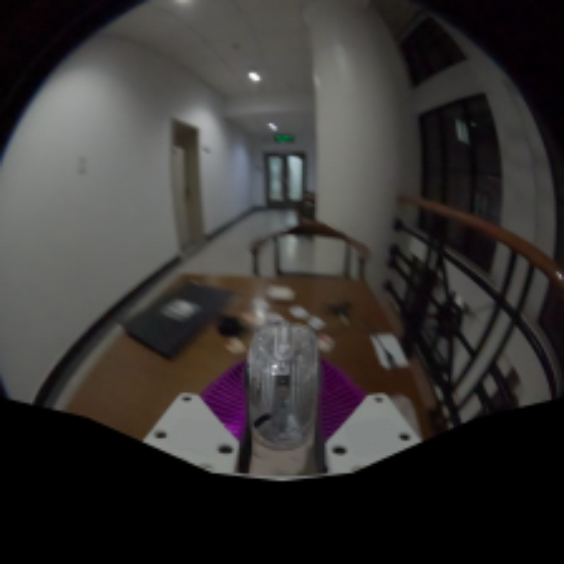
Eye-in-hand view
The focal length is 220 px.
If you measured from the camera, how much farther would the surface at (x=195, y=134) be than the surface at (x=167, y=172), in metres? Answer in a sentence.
Measured from the camera, the surface at (x=195, y=134) sits behind the surface at (x=167, y=172) by 0.44 metres.
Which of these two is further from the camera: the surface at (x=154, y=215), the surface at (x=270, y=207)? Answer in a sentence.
Out of the surface at (x=154, y=215) and the surface at (x=270, y=207), the one further from the camera is the surface at (x=270, y=207).
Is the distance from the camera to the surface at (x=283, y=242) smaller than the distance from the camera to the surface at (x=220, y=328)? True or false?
False.
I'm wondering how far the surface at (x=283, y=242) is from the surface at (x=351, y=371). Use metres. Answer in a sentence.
The distance of the surface at (x=351, y=371) from the surface at (x=283, y=242) is about 3.79 metres.
